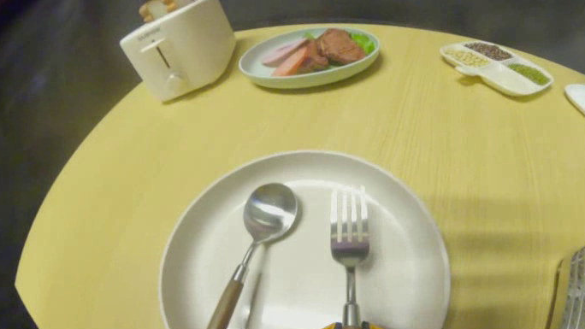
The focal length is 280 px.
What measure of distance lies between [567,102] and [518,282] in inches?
13.71

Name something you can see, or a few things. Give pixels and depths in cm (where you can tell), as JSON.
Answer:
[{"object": "fork", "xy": [350, 245]}, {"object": "plate", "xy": [403, 280], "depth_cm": 17.4}, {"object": "table", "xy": [488, 152], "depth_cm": 23.7}]

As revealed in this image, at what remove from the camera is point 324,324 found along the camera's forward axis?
172mm

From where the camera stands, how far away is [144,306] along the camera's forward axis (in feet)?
0.736

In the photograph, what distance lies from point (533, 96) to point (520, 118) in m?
0.081

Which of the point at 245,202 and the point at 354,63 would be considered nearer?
the point at 245,202

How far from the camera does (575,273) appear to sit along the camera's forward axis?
0.111 metres

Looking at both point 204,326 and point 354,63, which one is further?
point 354,63

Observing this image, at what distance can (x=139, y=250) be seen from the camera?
0.270 meters

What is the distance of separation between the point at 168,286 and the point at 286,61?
372 millimetres

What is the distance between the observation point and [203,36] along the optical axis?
38.3cm

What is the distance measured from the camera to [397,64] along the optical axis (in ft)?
1.240

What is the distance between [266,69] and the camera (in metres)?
0.440

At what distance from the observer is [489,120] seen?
0.267m

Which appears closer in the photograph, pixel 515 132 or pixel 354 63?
pixel 515 132

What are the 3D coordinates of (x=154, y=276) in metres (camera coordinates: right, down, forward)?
(-0.150, 0.118, 0.244)

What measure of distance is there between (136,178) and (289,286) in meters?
0.283

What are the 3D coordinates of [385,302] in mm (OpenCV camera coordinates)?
(64, 112, 169)
